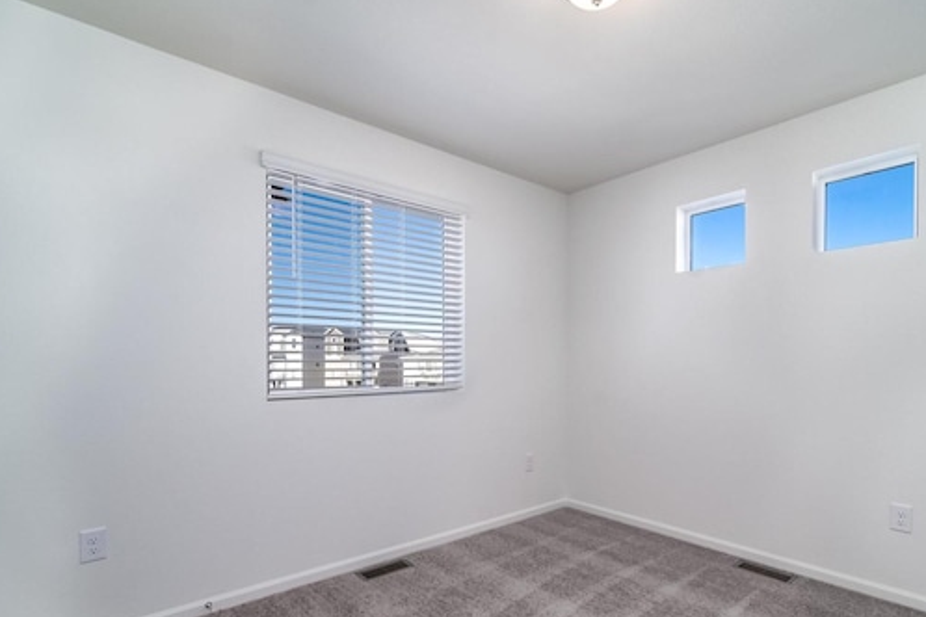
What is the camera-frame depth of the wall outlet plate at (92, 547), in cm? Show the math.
Edges: (92, 527), (92, 562)
True span across the view ≈ 14.0 cm
Span in pixels = 562 - 527 = 35 px
Focal length ≈ 490 px
Depth = focal length × true span / span in pixels = 490 × 14.0 / 35 = 196.0 cm
